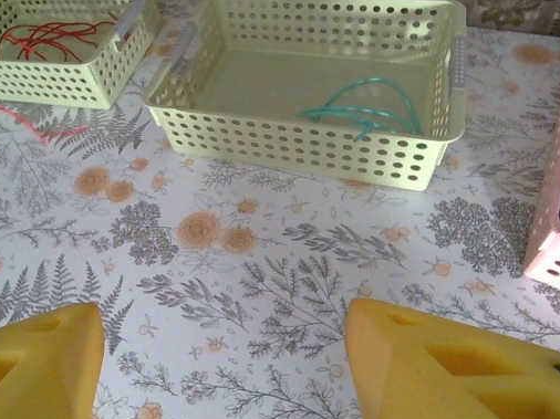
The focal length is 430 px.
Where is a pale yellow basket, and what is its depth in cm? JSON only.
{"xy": [273, 53], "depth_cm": 57.3}
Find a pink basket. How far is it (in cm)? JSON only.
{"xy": [546, 262], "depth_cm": 31.5}
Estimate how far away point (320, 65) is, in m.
0.543
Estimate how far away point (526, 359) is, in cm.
6.4
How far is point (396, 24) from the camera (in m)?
0.493
